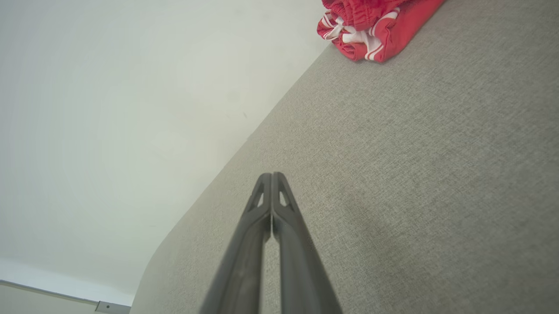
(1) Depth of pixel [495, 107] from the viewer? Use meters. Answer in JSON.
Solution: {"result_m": 0.137}
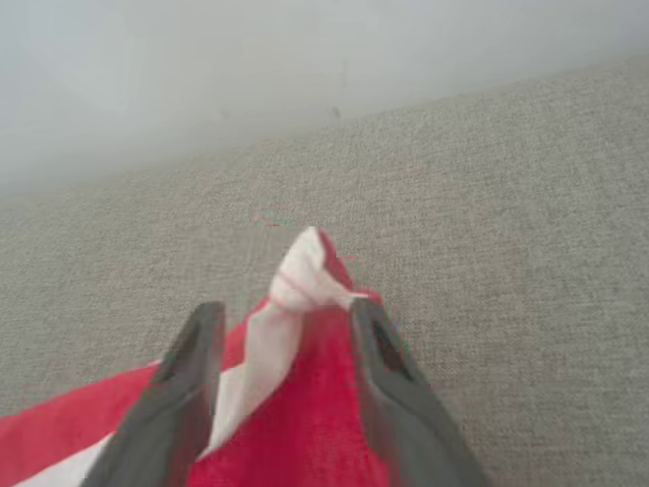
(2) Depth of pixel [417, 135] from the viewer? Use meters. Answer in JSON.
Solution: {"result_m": 0.190}
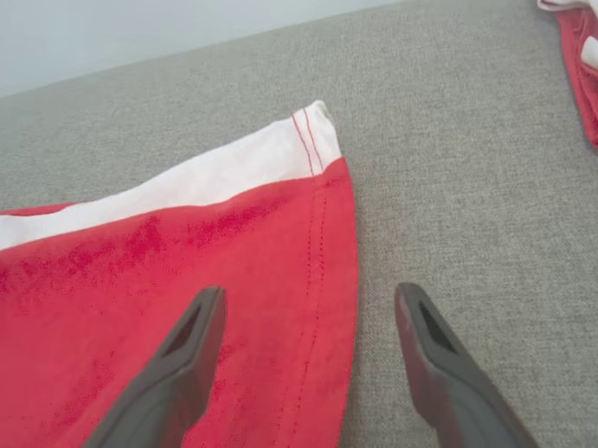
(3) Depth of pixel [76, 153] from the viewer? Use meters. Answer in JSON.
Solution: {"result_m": 0.275}
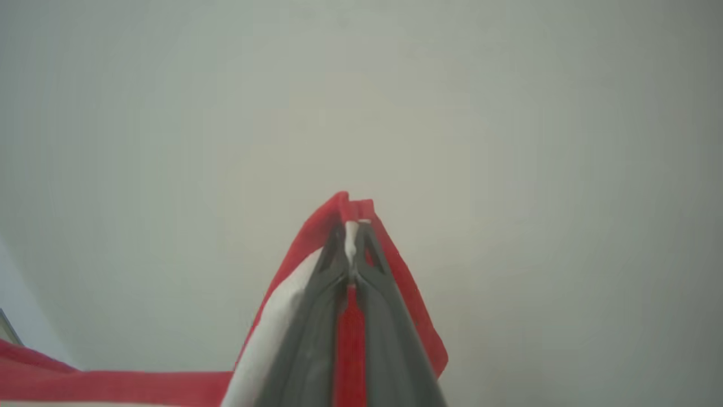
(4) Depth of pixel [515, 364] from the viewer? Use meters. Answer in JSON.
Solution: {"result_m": 0.344}
